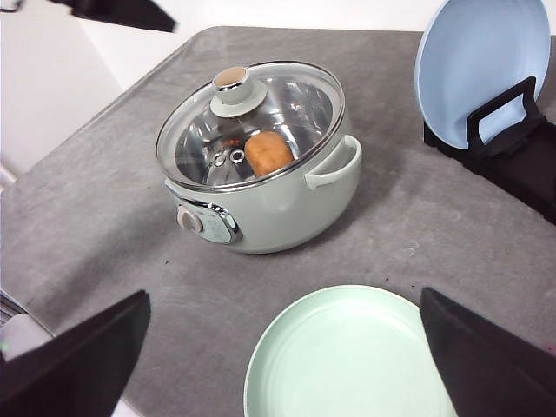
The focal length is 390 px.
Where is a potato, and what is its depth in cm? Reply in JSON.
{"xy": [268, 152], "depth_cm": 49.0}
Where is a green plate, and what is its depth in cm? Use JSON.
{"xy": [347, 366], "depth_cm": 38.6}
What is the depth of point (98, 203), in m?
0.681
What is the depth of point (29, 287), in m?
0.589
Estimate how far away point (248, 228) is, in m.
0.443
